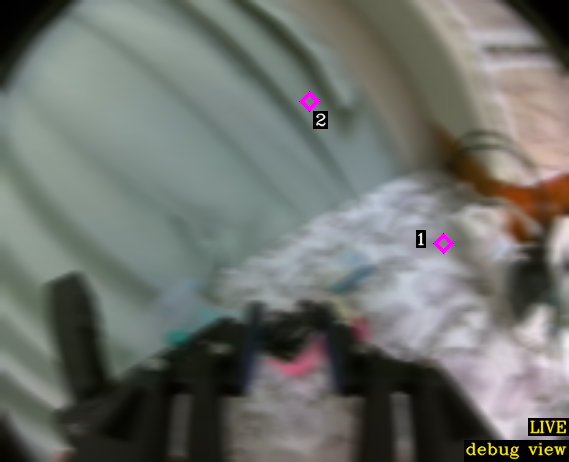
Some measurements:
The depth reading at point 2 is 26.4 centimeters.
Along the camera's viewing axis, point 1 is 24.2 centimeters out.
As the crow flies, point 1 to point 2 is 27.6 centimeters.
